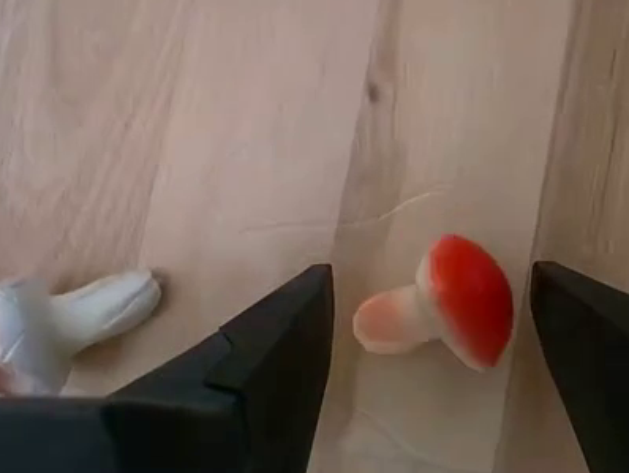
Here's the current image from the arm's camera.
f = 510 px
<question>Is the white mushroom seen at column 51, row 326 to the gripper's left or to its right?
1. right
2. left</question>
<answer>2</answer>
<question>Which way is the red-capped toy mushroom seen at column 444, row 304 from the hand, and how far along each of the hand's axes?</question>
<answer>0.3 cm right, 0.1 cm down, 0.4 cm back</answer>
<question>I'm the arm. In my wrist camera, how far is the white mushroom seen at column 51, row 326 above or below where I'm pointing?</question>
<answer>0.6 cm down</answer>
